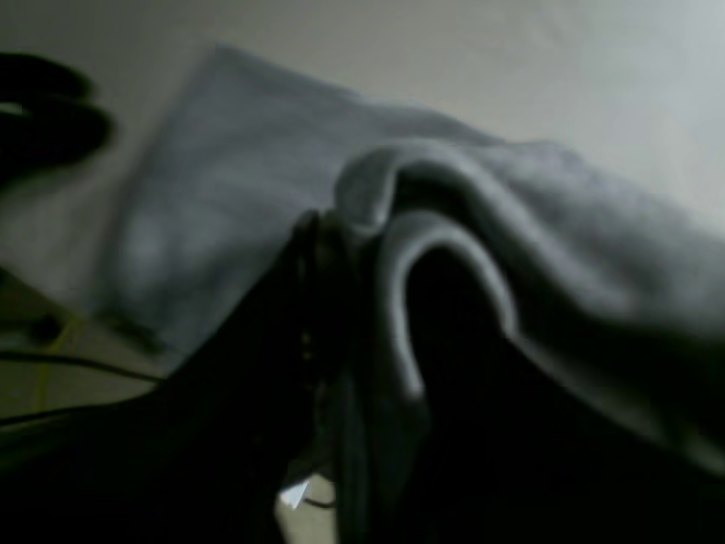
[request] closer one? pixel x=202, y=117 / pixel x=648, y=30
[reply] pixel x=648, y=30
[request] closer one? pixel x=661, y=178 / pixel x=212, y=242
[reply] pixel x=661, y=178
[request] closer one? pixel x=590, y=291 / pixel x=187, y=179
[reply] pixel x=590, y=291
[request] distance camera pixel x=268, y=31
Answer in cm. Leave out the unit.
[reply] 26.7
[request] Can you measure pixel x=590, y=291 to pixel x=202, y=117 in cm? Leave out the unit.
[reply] 25.1
